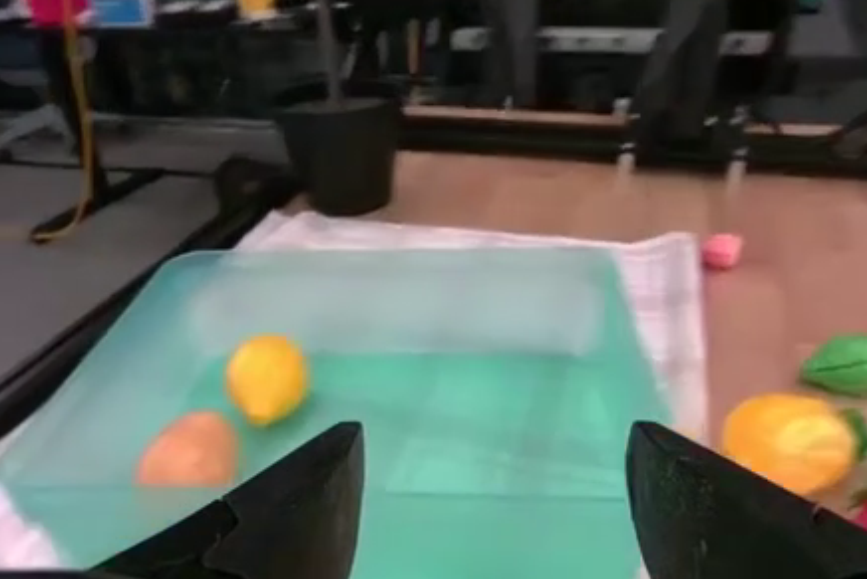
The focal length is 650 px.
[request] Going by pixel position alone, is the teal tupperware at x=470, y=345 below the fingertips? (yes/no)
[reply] no
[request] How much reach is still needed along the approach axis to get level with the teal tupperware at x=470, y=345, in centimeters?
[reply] 27.7 centimeters
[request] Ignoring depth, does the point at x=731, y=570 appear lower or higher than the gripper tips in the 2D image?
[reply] lower
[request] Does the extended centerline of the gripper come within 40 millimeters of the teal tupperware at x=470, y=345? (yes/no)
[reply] no
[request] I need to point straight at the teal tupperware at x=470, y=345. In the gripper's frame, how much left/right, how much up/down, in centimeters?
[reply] right by 0.8 centimeters; down by 8.2 centimeters
